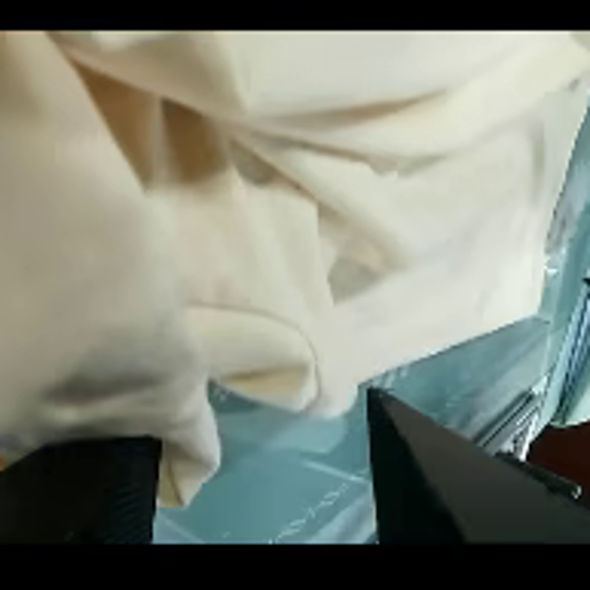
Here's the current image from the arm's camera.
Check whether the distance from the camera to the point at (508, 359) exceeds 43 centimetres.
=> Yes.
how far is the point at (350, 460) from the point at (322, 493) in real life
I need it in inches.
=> Just about 1.1 inches.
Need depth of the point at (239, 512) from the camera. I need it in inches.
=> I'd say 12.4 inches.
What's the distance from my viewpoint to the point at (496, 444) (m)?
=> 0.698 metres from the camera.
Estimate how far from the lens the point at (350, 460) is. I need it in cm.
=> Maybe 40.4 centimetres.
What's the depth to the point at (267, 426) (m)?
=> The camera is 0.313 metres from the point at (267, 426).
